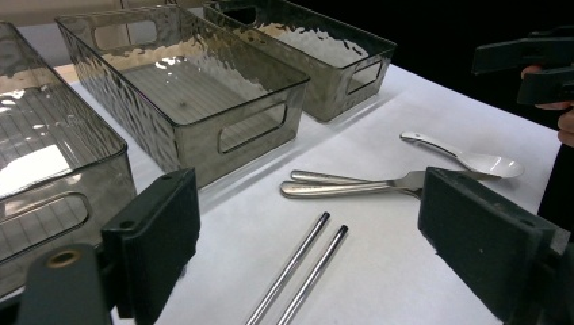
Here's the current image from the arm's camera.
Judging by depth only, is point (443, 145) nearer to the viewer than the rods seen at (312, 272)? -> No.
